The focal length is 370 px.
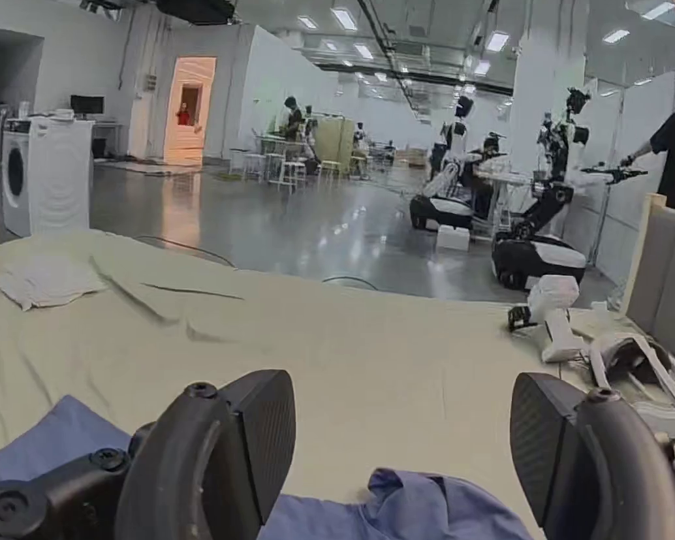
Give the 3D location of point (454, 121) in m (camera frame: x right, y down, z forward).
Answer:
(1.250, -1.604, 3.645)

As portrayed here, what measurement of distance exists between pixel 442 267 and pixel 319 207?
6.938ft

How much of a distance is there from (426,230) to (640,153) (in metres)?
2.433

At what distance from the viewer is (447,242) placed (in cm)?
340.1

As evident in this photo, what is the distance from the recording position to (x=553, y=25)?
4.334 metres

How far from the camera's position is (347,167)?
6606 millimetres

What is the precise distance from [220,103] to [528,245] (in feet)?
20.847

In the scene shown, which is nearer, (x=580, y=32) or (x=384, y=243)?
(x=384, y=243)

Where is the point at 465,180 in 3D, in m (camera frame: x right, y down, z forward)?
(1.579, -1.097, 4.288)

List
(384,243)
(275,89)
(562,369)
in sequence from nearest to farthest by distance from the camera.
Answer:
(562,369) < (384,243) < (275,89)

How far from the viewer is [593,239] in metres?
2.976

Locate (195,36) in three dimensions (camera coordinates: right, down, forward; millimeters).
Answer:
(-3095, -4498, 6189)

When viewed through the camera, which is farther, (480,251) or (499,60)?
(499,60)

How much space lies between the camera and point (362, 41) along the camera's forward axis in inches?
263.52

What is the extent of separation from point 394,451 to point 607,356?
0.470m

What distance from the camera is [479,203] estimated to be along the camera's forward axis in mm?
4371

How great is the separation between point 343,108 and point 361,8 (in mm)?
2061

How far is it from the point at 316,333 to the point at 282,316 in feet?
0.339

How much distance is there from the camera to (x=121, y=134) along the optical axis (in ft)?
21.052

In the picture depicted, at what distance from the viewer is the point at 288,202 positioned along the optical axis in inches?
183.75

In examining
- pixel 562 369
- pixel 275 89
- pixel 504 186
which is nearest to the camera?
pixel 562 369

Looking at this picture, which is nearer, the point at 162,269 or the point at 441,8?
the point at 162,269

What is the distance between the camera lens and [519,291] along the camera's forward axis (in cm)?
242.0
